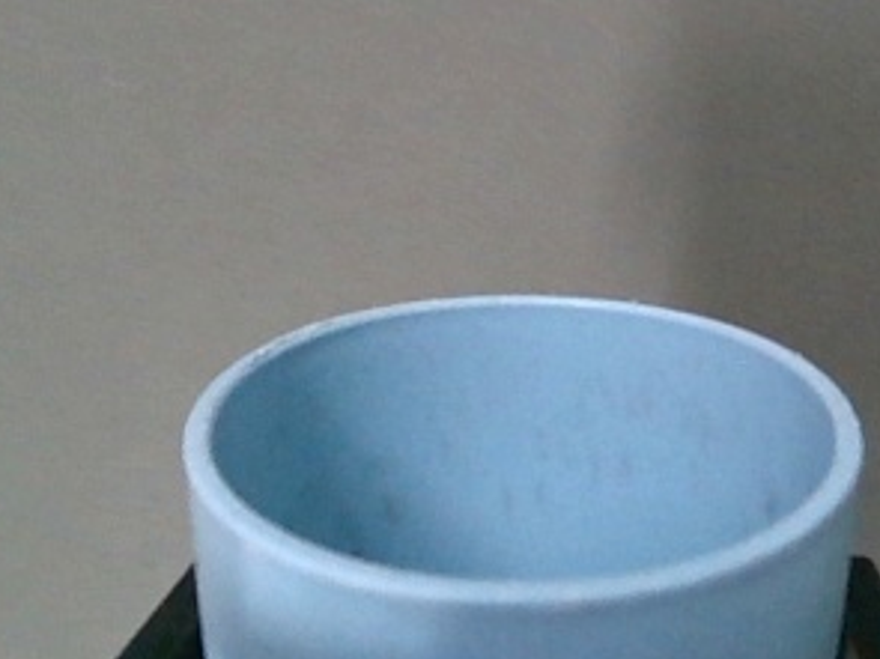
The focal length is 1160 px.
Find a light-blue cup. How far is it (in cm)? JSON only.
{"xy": [523, 541], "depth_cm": 17.4}
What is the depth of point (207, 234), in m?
0.281
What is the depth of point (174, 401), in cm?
28.5
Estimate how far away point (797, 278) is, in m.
0.272
